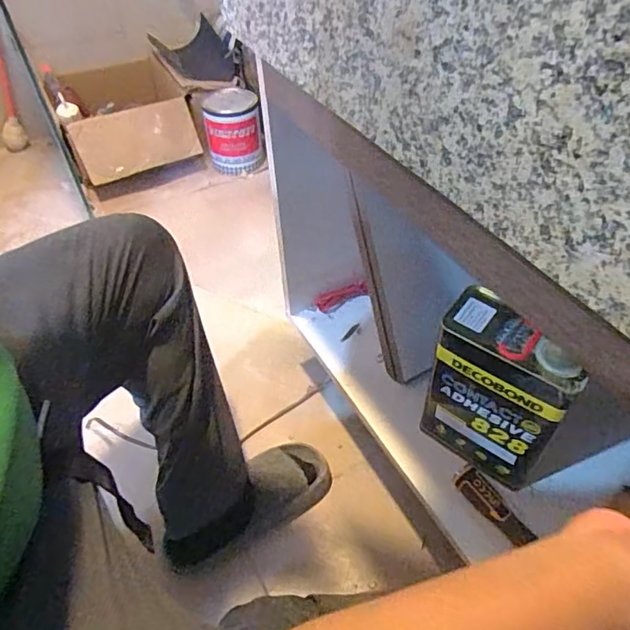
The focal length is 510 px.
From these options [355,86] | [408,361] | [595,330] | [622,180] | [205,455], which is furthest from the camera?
[408,361]

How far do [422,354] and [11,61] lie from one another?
156.7cm

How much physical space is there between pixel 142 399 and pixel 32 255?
0.232m

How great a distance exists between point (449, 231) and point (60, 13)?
72.30 inches

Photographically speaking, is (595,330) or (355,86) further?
(355,86)

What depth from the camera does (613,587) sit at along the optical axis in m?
0.250

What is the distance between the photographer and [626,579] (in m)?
0.250

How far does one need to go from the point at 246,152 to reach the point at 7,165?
778mm

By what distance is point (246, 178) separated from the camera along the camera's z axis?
154.6 centimetres

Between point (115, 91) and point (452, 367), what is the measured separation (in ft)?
5.000

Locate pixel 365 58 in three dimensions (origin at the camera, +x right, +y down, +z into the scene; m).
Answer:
(0.037, -0.188, 0.366)

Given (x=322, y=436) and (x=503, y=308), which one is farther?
(x=322, y=436)

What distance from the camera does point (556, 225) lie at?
0.889ft

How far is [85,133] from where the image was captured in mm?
1432

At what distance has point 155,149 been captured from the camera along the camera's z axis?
1503mm

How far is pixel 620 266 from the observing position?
0.247 metres

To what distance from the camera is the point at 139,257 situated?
2.124 ft

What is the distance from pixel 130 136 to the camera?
4.883 ft

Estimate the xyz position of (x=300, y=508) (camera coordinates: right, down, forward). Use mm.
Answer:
(-21, 304, 818)

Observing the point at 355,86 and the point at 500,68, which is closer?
the point at 500,68

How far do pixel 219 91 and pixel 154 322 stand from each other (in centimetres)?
108.2

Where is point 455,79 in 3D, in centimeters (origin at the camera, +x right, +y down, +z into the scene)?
(8.4, -14.0, 29.5)

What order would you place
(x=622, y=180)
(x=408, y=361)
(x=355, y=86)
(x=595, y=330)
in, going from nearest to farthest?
(x=622, y=180) → (x=595, y=330) → (x=355, y=86) → (x=408, y=361)
